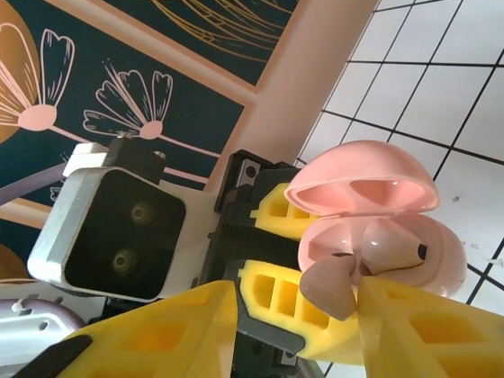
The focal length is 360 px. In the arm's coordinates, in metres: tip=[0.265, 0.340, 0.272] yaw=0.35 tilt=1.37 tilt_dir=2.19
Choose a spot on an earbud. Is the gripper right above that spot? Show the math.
Earbud: at (325, 283)
Going straight down, the gripper lands at: (295, 296)
Error right in the image ~ 0.010 m
Error up in the image ~ 0.001 m
Image right, in the arm's axes = (cos(yaw), sin(yaw)) = (cos(0.35), sin(0.35)) = (0.939, 0.343)
Image up, in the arm's axes = (-sin(yaw), cos(yaw)) = (-0.343, 0.939)
Move = error right * image right + error up * image up = 0.010 * (0.939, 0.343) + 0.001 * (-0.343, 0.939) = (0.009, 0.004) m
New position = tip + move = (0.265, 0.340) + (0.009, 0.004) = (0.274, 0.344) m
Length of the move = sqrt(0.009**2 + 0.004**2) = 0.010 m
Lined up (within 0.02 m)? 0.010 < 0.02, so yes
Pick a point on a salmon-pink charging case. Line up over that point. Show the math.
Salmon-pink charging case: at (366, 188)
Going straight down, the gripper lands at: (295, 296)
Error right in the image ~ 0.024 m
Error up in the image ~ 0.027 m
Image right, in the arm's axes = (cos(yaw), sin(yaw)) = (cos(0.35), sin(0.35)) = (0.939, 0.343)
Image up, in the arm's axes = (-sin(yaw), cos(yaw)) = (-0.343, 0.939)
Move = error right * image right + error up * image up = 0.024 * (0.939, 0.343) + 0.027 * (-0.343, 0.939) = (0.013, 0.034) m
New position = tip + move = (0.265, 0.340) + (0.013, 0.034) = (0.278, 0.374) m
Length of the move = sqrt(0.013**2 + 0.034**2) = 0.036 m
Already lined up (within 0.02 m)? 0.036 >= 0.02, so no
